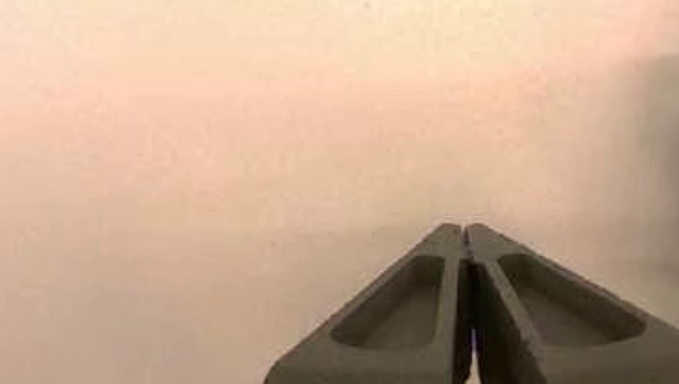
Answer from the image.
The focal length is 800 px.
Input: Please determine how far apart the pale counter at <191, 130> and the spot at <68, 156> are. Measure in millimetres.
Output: roughly 71 mm
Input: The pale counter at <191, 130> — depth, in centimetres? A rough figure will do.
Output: Approximately 45 cm.
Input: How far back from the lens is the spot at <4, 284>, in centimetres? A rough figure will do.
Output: Roughly 47 cm from the viewpoint.
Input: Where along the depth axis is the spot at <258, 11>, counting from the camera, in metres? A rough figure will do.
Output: The spot at <258, 11> sits about 0.44 m away.
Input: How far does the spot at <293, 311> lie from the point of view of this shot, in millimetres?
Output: It's 444 mm away.
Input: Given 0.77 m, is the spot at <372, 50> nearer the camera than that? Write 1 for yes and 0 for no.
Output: 1
